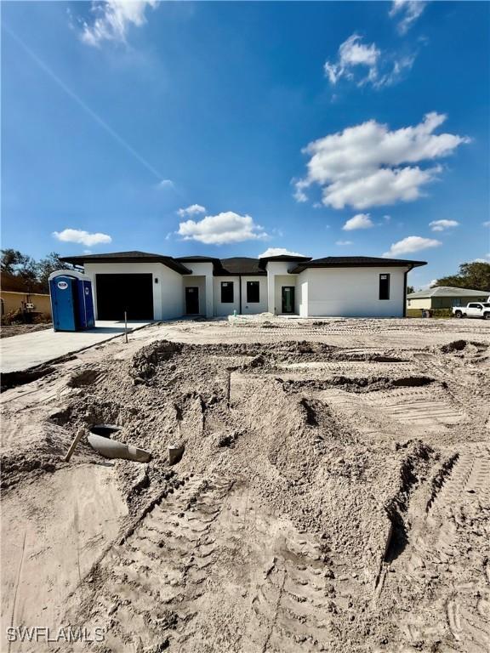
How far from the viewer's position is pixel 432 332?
32.6 ft

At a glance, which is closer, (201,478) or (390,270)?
(201,478)

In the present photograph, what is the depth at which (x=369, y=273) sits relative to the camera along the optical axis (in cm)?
1680

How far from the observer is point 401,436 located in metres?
3.52

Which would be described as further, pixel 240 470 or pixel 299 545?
pixel 240 470

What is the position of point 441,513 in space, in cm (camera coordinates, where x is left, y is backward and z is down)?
(-163, -235, 155)

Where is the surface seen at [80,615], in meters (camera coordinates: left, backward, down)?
(0.99, -1.71, 1.74)

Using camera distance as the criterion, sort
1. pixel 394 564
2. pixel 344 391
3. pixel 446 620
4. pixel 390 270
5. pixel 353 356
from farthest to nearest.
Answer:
pixel 390 270
pixel 353 356
pixel 344 391
pixel 394 564
pixel 446 620

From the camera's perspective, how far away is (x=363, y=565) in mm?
1950

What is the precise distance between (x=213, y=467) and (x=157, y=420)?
1.30 m

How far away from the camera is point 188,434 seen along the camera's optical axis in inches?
145

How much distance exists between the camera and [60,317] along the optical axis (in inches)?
392

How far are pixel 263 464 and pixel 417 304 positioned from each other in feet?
140

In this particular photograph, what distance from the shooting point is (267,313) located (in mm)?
18203

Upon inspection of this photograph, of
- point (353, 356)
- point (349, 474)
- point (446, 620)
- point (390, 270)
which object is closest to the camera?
point (446, 620)

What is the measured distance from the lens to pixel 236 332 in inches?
371

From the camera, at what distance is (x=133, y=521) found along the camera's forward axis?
93.4 inches

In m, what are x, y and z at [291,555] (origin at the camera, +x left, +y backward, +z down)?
(-0.34, -2.07, 1.67)

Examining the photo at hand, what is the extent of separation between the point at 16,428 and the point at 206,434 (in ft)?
7.39

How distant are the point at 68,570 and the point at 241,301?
18640 mm

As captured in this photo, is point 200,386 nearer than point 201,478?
No

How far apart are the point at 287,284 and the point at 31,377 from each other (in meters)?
17.0

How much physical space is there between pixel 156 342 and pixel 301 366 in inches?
132
